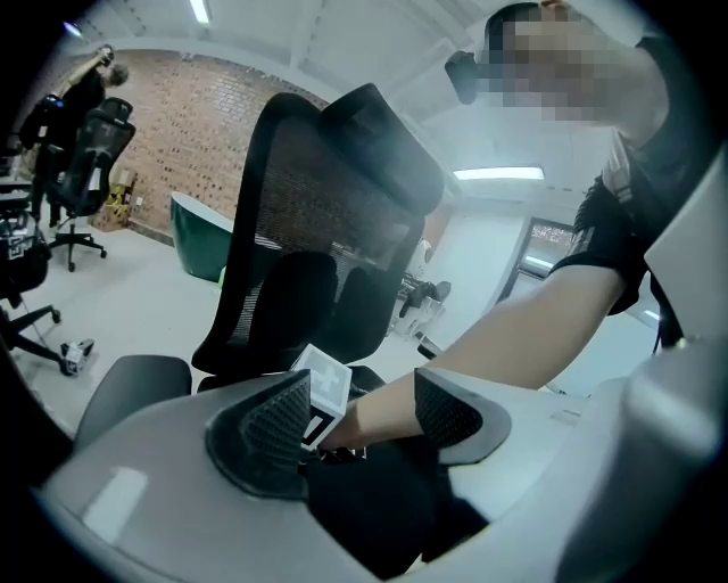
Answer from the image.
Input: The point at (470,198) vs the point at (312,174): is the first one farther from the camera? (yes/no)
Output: Yes.
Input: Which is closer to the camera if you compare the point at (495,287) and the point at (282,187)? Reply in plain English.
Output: The point at (282,187), I think.
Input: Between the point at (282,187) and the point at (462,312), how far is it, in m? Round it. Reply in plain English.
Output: About 2.8 m.
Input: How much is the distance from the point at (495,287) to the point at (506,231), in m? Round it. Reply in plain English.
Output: roughly 0.9 m
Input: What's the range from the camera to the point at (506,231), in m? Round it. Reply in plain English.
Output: That's 2.1 m.
